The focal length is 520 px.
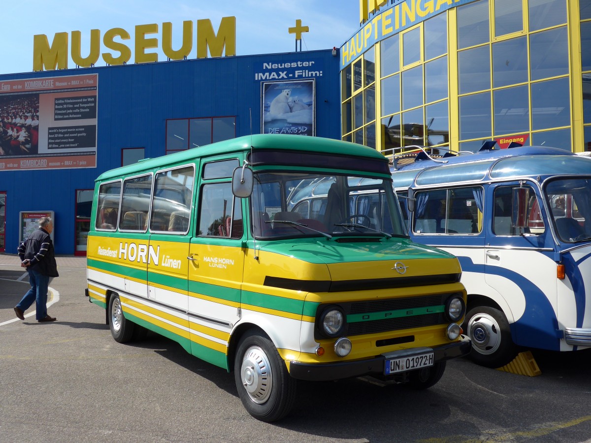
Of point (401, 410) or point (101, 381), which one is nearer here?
point (401, 410)

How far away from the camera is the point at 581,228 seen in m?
5.66

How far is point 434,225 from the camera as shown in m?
7.53

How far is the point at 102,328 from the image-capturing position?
8797 millimetres

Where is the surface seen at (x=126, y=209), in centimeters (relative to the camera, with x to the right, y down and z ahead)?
(-249, -17, 759)

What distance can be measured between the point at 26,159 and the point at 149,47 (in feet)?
30.8

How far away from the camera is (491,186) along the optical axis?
21.4ft

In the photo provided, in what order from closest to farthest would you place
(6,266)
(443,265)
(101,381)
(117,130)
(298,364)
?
(298,364)
(443,265)
(101,381)
(6,266)
(117,130)

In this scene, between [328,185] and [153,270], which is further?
[153,270]

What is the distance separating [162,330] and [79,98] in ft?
85.0

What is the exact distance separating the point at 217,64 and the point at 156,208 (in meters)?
21.6

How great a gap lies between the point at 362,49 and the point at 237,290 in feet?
62.6

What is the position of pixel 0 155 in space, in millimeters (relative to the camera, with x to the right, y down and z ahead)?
(-16740, -3728, 29297)

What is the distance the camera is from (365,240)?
494 cm

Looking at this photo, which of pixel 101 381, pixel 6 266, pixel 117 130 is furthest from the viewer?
pixel 117 130

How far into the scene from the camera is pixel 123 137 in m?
27.9

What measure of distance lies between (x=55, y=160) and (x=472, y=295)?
27.2 m

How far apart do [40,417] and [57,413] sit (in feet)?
0.49

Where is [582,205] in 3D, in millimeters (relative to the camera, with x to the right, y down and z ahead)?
(3190, -173, 5746)

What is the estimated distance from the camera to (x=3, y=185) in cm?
2928

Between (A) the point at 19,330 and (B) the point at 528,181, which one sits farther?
(A) the point at 19,330

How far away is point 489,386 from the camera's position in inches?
225

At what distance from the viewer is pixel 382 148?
803 inches
